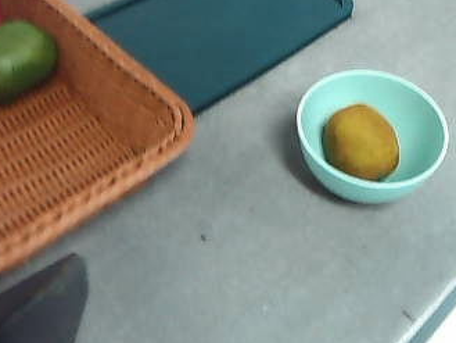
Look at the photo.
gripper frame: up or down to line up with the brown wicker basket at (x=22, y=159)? down
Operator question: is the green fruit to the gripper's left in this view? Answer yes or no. yes
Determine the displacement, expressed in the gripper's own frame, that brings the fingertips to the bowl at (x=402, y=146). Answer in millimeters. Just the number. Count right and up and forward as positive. 69, -144, 396
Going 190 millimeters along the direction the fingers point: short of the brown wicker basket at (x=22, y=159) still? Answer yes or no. yes
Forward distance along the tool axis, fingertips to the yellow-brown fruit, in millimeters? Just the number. 355
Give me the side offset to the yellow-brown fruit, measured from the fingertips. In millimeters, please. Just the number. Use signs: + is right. 30
